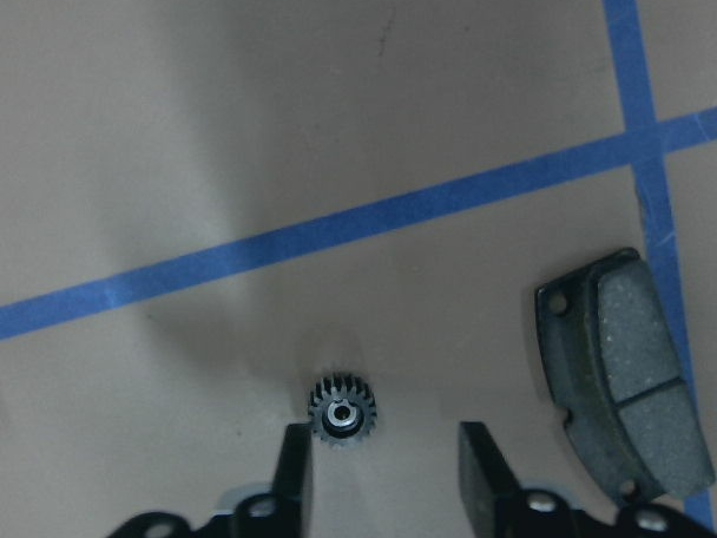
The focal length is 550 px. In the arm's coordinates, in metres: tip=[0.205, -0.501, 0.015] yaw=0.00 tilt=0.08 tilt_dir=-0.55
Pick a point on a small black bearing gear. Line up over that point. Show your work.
Small black bearing gear: at (341, 402)
Spot straight below the gripper: (377, 428)
Gap right in the image ≈ -0.012 m
Gap up in the image ≈ 0.010 m
Image right, in the arm's axes = (cos(yaw), sin(yaw)) = (cos(0.00), sin(0.00)) = (1.000, 0.000)
Image up, in the arm's axes = (-sin(yaw), cos(yaw)) = (0.000, 1.000)
Move = gap right · image right + gap up · image up = -0.012 · (1.000, 0.000) + 0.010 · (0.000, 1.000) = (-0.012, 0.010) m
Target = tip + move = (0.205, -0.501) + (-0.012, 0.010) = (0.193, -0.491) m
Length of the move = √((-0.012)² + 0.010²) = 0.016 m
Lined up before the move (within 0.02 m)? 0.016 < 0.02, so yes
